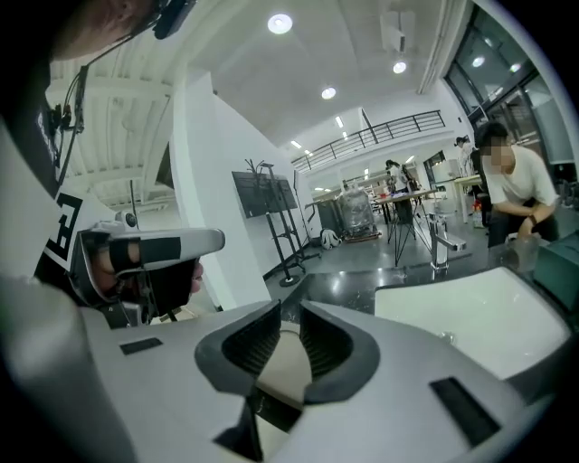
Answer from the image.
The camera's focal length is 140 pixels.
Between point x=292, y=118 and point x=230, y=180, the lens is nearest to point x=230, y=180.
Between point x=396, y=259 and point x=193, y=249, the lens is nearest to point x=193, y=249.
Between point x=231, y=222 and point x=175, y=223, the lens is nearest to point x=231, y=222.
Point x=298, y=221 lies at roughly 2.80 m from the camera.
